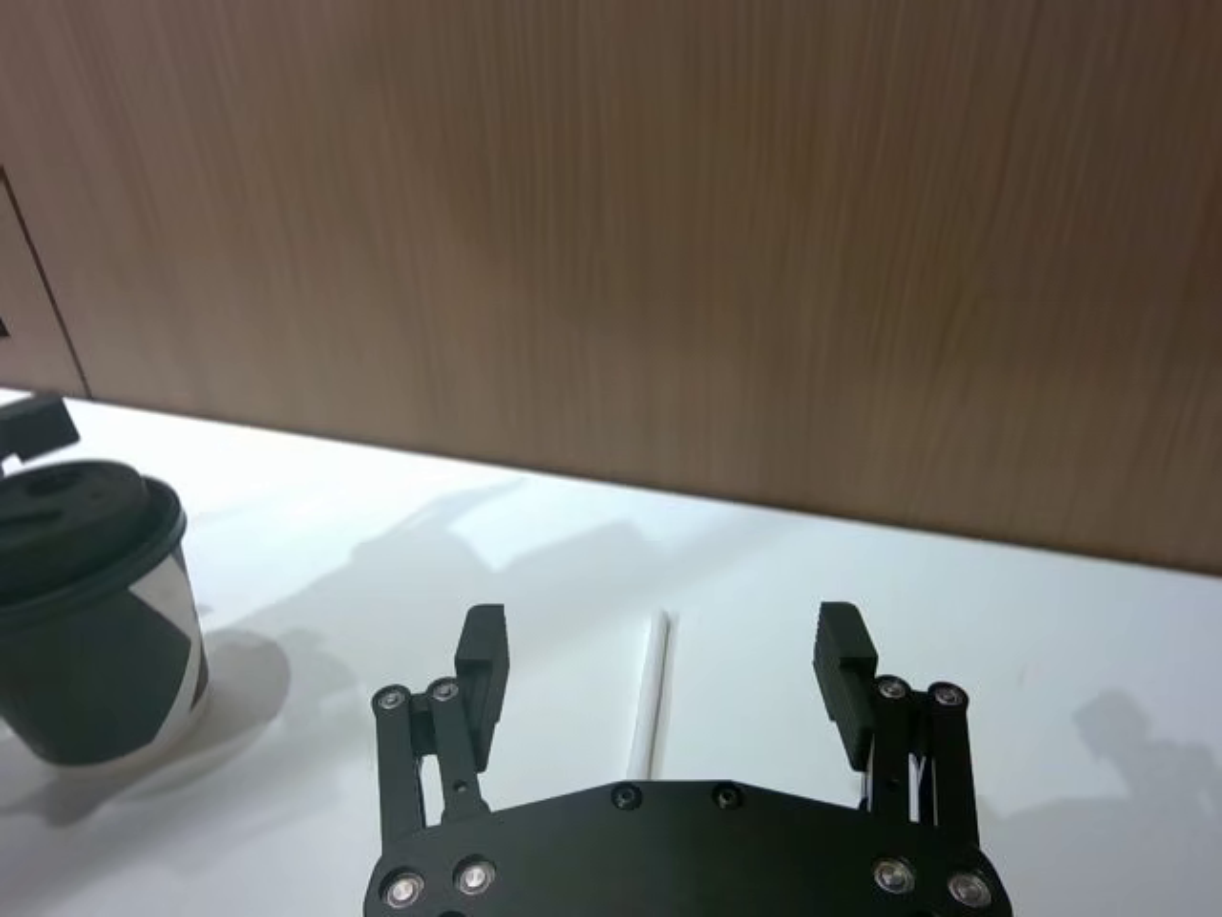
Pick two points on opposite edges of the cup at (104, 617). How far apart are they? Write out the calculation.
True size ≈ 11.5 cm
Edge pixels: (104, 461), (104, 767)
Size in pixels = 767 - 461 = 306 px
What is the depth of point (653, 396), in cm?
43.9
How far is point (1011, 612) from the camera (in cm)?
36.1
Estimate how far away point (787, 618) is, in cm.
36.4
